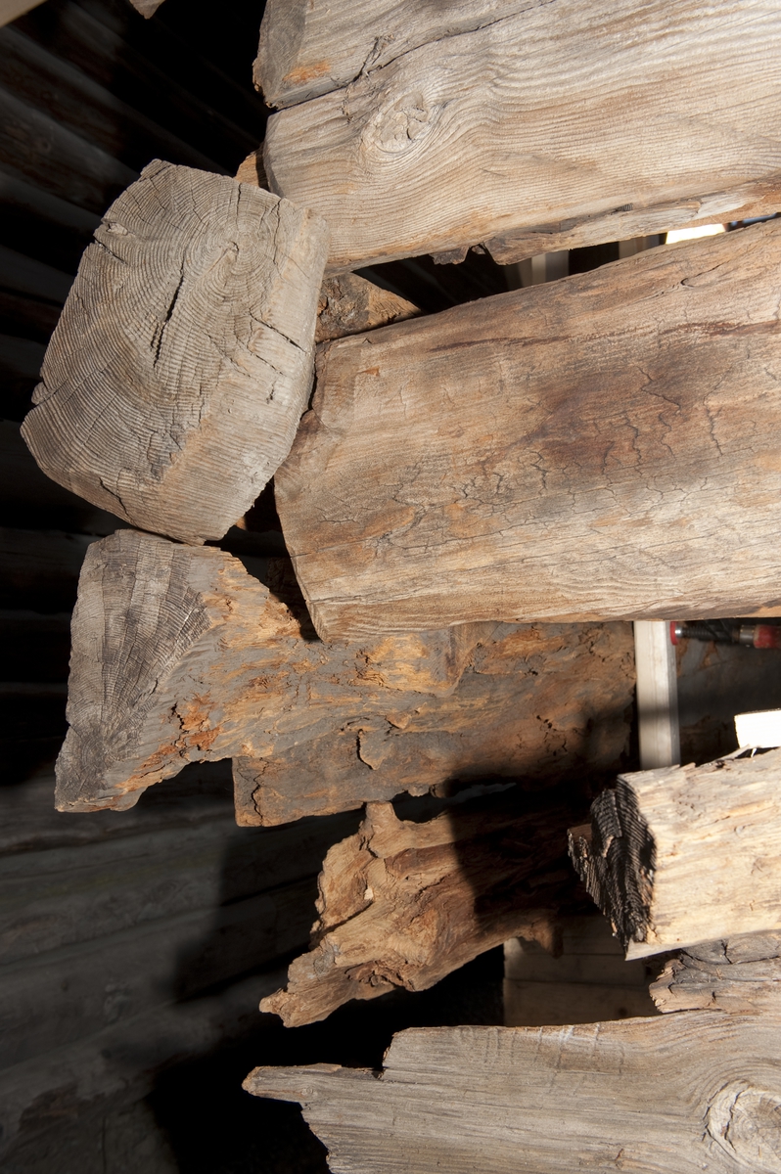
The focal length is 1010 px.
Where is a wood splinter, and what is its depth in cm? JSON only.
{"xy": [428, 899], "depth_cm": 89.4}
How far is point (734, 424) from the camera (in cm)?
56.3
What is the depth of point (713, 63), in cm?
55.9
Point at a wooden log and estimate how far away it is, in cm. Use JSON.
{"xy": [301, 691], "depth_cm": 76.2}
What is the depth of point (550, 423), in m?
0.604
